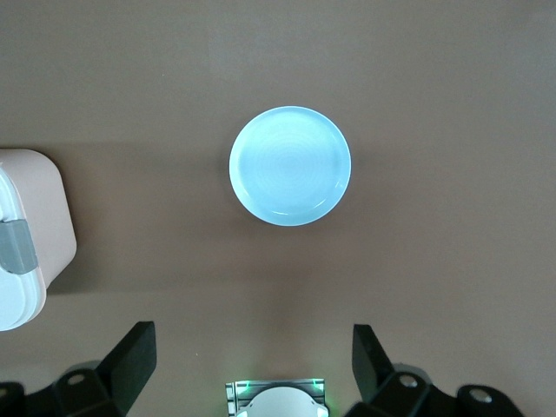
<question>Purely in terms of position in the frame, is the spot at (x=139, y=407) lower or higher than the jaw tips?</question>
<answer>Lower</answer>
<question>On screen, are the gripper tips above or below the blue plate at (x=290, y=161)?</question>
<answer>Below</answer>
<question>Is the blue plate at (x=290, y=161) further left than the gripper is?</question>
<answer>No</answer>
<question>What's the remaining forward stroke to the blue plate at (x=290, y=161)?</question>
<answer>Approx. 36.9 centimeters</answer>
